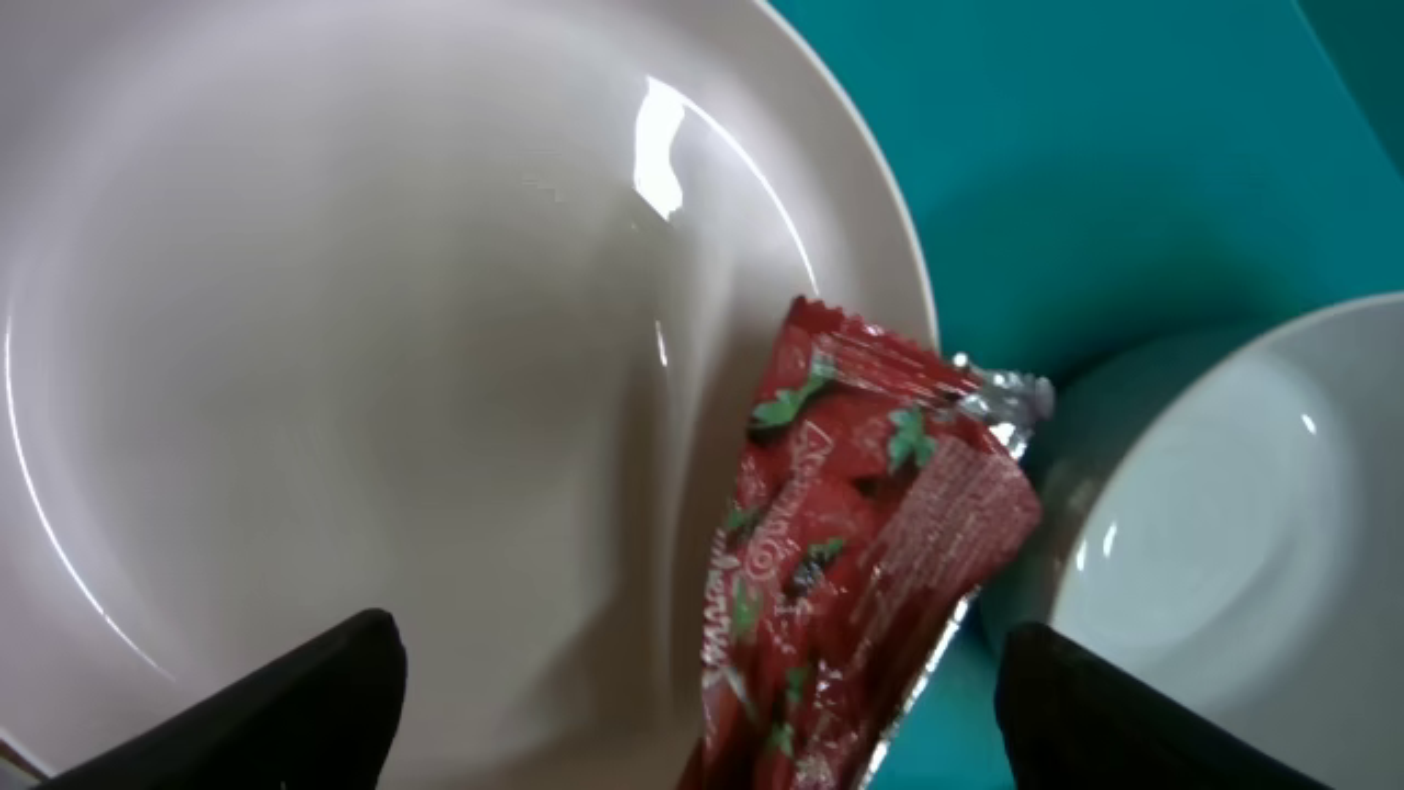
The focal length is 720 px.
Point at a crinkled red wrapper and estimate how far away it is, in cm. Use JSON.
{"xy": [885, 503], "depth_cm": 11.8}
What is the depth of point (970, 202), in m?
0.151
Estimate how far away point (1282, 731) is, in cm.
16.5
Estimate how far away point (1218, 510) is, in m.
0.167
